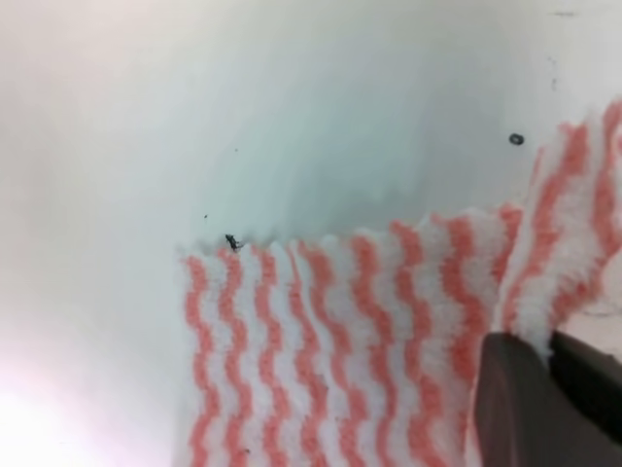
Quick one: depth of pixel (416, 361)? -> About 0.15 meters.
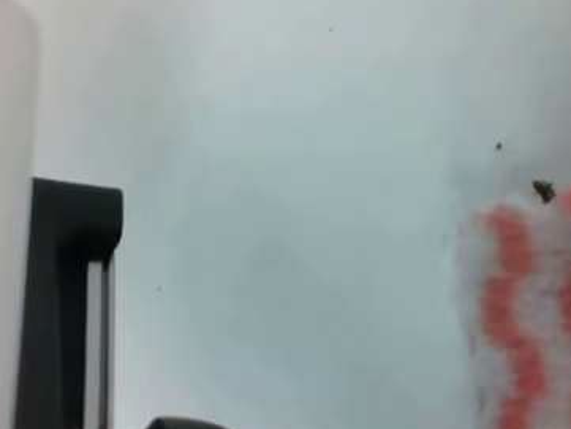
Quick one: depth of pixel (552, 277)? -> About 0.15 meters.
